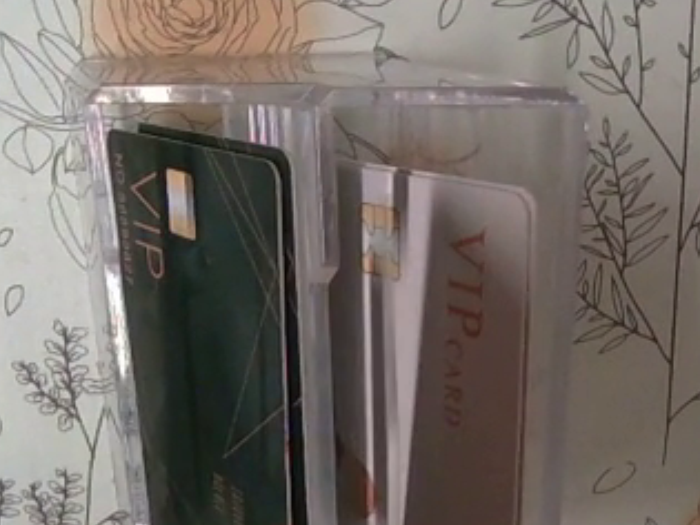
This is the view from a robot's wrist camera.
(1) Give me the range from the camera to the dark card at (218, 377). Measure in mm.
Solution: 146 mm.
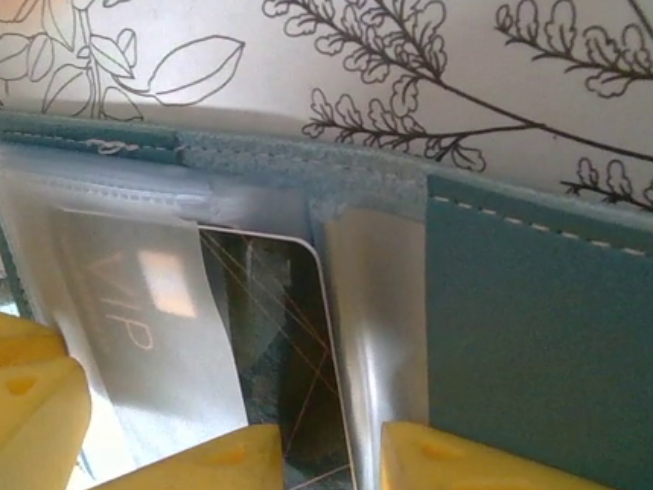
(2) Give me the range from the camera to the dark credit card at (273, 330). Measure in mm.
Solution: 92 mm.
